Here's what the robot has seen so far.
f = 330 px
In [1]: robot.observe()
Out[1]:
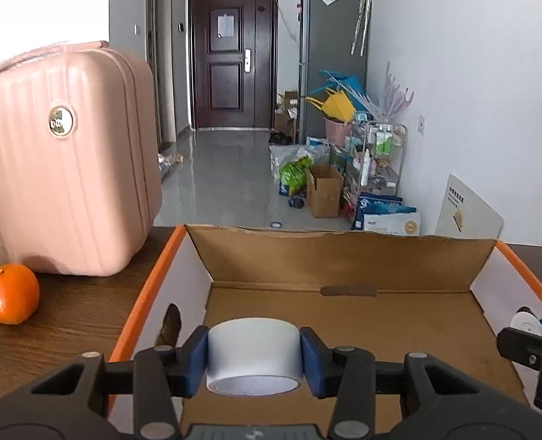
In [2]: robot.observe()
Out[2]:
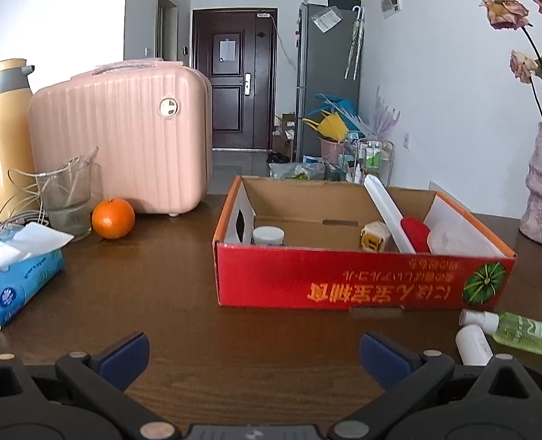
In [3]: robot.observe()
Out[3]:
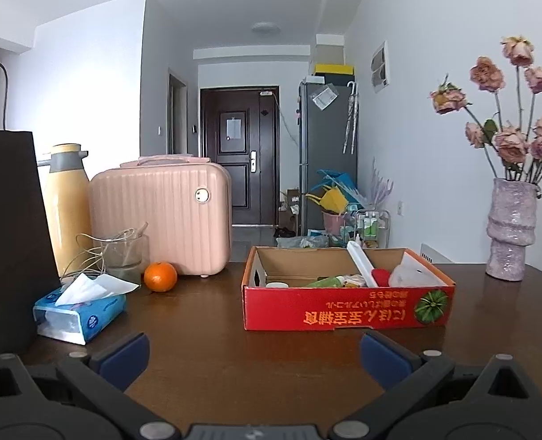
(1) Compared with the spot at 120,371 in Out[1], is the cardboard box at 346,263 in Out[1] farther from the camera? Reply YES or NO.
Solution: YES
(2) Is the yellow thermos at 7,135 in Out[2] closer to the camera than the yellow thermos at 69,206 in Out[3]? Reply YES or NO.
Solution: YES
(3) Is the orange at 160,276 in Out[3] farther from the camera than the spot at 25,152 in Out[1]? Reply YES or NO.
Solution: YES
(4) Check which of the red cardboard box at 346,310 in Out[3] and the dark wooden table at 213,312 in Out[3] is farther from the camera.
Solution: The dark wooden table
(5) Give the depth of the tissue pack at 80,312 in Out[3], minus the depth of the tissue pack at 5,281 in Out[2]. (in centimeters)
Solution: 13.9 cm
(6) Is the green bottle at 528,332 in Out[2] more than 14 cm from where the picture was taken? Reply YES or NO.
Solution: YES
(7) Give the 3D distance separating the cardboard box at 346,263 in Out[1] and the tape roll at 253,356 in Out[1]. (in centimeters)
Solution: 21.0 cm
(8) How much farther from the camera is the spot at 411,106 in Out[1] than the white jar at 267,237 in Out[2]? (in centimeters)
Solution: 126.4 cm
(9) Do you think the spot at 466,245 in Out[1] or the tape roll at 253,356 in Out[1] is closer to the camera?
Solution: The tape roll at 253,356 in Out[1]
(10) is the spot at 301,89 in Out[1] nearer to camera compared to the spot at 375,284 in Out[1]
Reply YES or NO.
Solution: NO
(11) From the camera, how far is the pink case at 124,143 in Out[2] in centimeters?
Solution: 45.5 cm
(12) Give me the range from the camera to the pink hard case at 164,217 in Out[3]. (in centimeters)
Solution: 64.7 cm
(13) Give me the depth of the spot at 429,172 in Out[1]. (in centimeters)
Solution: 149.2 cm
